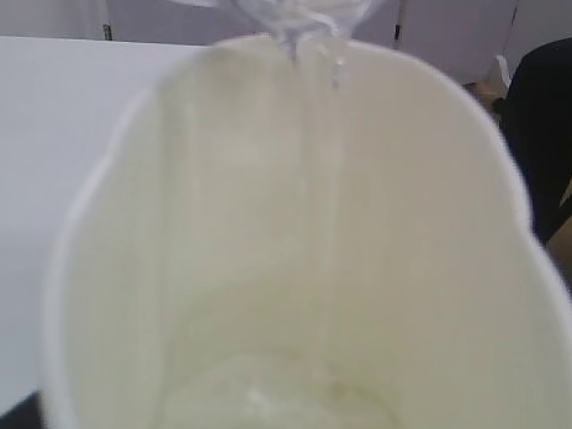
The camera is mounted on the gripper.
- Please report the distance between the lens and the spot at column 455, row 0.
- ~1.73 m
- Please report the distance between the lens and the spot at column 67, row 9.
- ~1.27 m
- Please report the distance between the lens and the spot at column 400, row 38.
- ~1.74 m
